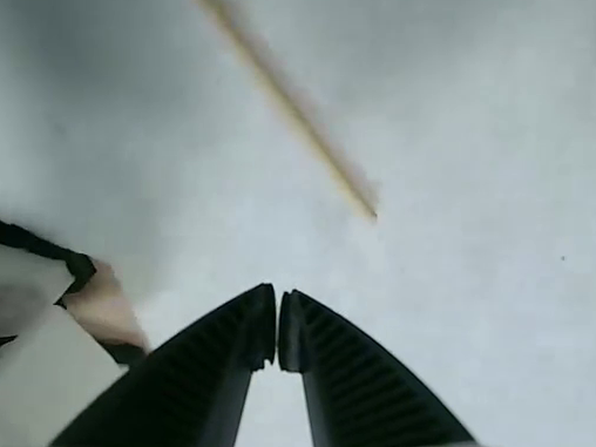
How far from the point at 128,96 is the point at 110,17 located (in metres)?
0.022

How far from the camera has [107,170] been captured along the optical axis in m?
0.177

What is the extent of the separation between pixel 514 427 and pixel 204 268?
0.133 metres

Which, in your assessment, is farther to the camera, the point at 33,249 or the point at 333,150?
the point at 33,249

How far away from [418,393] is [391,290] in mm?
85

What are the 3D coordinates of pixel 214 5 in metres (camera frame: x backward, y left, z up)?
(-0.145, 0.023, 0.059)

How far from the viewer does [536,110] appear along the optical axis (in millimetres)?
145

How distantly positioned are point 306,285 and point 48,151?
9.7 cm

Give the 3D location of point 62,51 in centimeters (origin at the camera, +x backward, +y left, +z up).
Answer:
(-15.9, 6.9, 5.1)

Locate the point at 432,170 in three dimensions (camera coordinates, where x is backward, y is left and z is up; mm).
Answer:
(-158, -40, 16)

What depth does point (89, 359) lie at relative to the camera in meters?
0.204

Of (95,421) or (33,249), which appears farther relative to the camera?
(33,249)

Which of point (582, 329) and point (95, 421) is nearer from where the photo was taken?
point (95, 421)

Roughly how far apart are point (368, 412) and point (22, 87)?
0.144 m

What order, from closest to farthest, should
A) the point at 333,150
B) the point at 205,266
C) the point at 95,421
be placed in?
the point at 95,421, the point at 333,150, the point at 205,266

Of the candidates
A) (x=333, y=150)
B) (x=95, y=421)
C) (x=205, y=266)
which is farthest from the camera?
(x=205, y=266)

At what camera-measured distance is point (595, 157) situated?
148mm

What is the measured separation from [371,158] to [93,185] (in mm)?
94

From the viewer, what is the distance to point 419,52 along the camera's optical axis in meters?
0.143

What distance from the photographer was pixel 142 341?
0.214 metres

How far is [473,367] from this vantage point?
191mm

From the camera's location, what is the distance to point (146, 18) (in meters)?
0.150

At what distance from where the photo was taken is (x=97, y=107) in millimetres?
166
